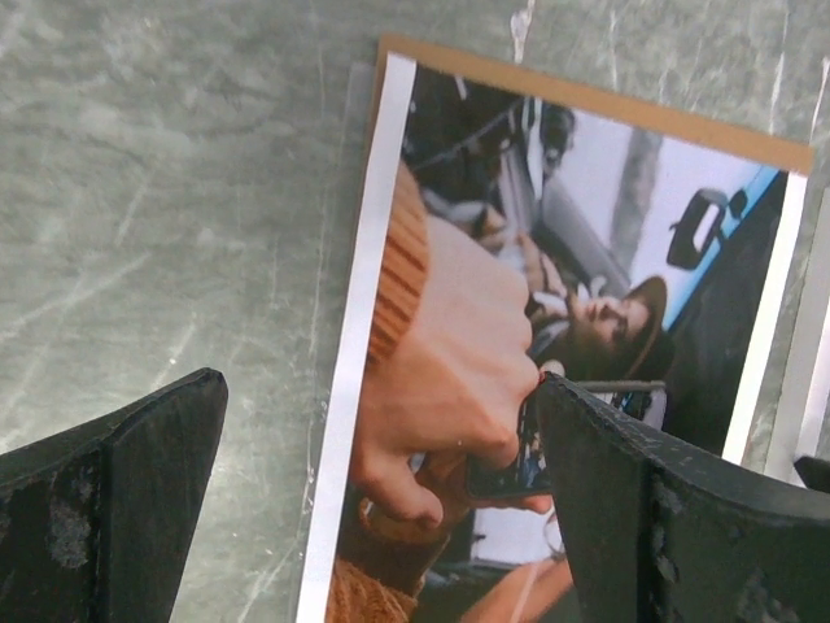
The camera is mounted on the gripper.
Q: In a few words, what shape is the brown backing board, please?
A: Flat and rectangular
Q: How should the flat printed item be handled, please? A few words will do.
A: Gently, by its edges, without bending
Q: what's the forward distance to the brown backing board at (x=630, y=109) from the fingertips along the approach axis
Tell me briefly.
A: It's 22.0 cm.
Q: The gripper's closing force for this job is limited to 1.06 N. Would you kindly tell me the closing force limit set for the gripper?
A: The gripper's closing force is limited to 1.06 N.
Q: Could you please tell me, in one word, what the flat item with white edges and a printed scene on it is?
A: Photograph
